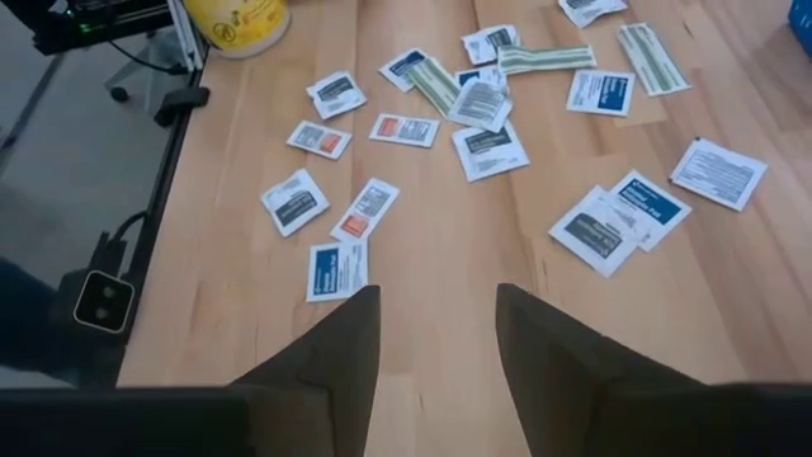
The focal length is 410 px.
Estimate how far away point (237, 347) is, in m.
0.32
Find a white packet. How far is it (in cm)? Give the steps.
Pixel: (339, 260)
Opposite edges: (308, 271), (367, 271)
Size in pixels = 367 - 308 = 59 px
Real size ≈ 4.9 cm
Depth = focal length · real size / size in pixels = 410 · 4.9 / 59 = 34.1 cm
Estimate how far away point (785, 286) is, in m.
0.26
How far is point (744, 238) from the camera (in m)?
0.28
